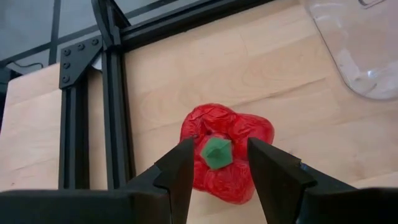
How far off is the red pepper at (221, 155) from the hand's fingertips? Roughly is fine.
2 centimetres
